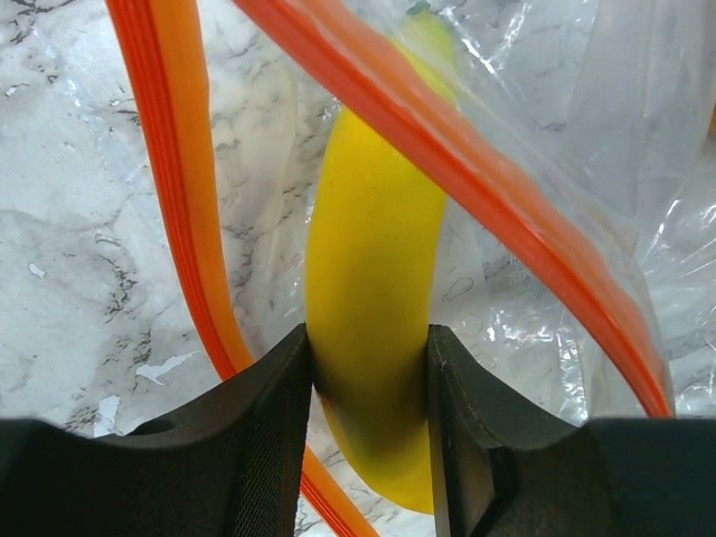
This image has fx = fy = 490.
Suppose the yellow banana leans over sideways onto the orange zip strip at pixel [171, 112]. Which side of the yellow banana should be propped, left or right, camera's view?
left
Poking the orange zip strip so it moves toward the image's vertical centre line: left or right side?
left
